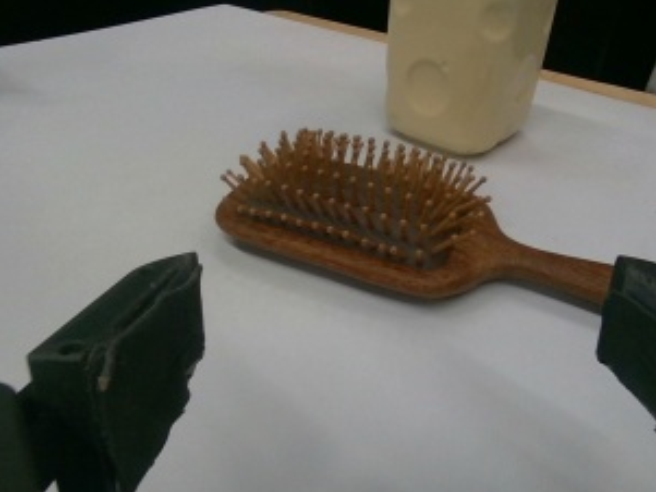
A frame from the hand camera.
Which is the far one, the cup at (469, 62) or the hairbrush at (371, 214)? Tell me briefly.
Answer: The cup is the more distant one.
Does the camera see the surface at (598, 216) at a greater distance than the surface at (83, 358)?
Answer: Yes
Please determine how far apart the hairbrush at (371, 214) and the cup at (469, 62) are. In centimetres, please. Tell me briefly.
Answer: Looks like 12.1 centimeters.
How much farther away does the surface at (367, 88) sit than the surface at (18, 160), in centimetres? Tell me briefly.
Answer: The surface at (367, 88) sits 9.4 centimeters further back.
